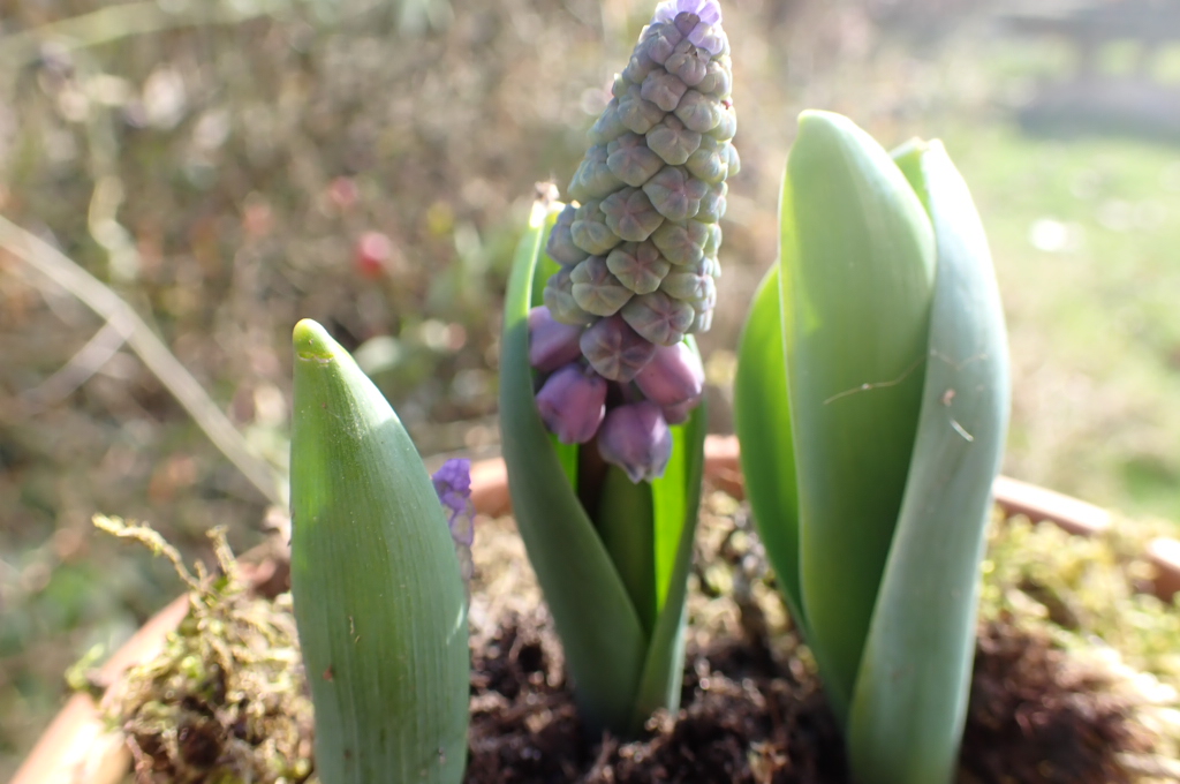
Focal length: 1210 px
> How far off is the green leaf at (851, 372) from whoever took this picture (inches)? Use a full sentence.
Seen from the camera, the green leaf at (851, 372) lies at a depth of 4.1 in.
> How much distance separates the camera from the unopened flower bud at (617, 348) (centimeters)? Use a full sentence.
The range from the camera to the unopened flower bud at (617, 348) is 9.8 cm.
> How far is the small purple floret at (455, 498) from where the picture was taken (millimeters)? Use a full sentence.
The camera is separated from the small purple floret at (455, 498) by 103 mm.
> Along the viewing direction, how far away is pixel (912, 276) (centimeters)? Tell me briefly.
The distance between the lens and pixel (912, 276) is 10.2 cm.
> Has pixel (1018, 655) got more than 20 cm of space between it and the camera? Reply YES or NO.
NO
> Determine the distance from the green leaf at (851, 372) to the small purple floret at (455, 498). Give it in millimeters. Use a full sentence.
A string stretched from the green leaf at (851, 372) to the small purple floret at (455, 498) would measure 36 mm.
